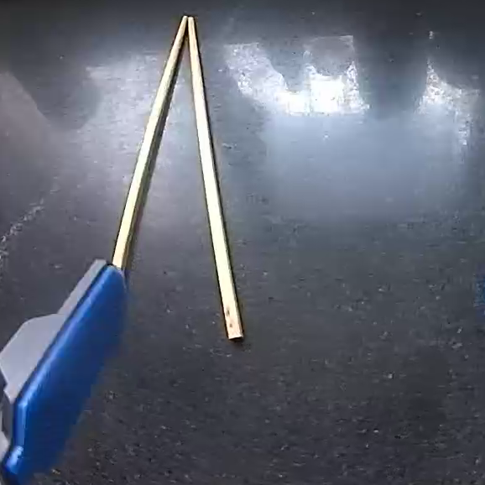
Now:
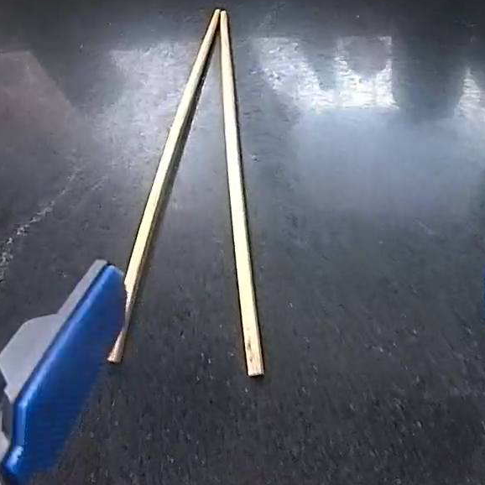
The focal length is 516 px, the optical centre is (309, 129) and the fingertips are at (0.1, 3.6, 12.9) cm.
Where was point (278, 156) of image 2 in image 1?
[248, 145]
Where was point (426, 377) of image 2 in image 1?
[394, 331]
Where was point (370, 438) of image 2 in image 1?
[347, 391]
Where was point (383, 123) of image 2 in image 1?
[346, 109]
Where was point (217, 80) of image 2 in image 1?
[188, 80]
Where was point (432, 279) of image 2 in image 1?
[397, 243]
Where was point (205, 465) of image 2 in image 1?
[196, 429]
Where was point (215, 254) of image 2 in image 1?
[193, 235]
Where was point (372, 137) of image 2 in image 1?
[337, 121]
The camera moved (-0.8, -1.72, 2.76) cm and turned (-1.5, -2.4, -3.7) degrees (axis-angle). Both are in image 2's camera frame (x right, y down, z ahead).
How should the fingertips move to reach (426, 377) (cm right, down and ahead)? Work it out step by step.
Match in image 1: (394, 331)
Lens distortion: too large to triangulate
Depth ≈ 21.7 cm
Right of the camera ≈ 5.5 cm
Down from the camera ≈ 11.6 cm
From the fingertips = (right, down, depth) − fingertips = (5.5, 11.6, 21.7) − (0.1, 3.6, 12.9) = (5.4, 8.0, 8.8) cm
Would the fingertips close on that exact spot? no
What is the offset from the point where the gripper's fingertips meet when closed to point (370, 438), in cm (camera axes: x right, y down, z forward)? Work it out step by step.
Match in image 1: (347, 391)
Lens distortion: too large to triangulate
Depth ≈ 20.6 cm
Right of the camera ≈ 2.8 cm
Down from the camera ≈ 14.3 cm
From the fingertips = (right, down, depth) − fingertips = (2.8, 14.3, 20.6) − (0.1, 3.6, 12.9) = (2.7, 10.7, 7.7) cm
Would the fingertips close on that exact spot? no
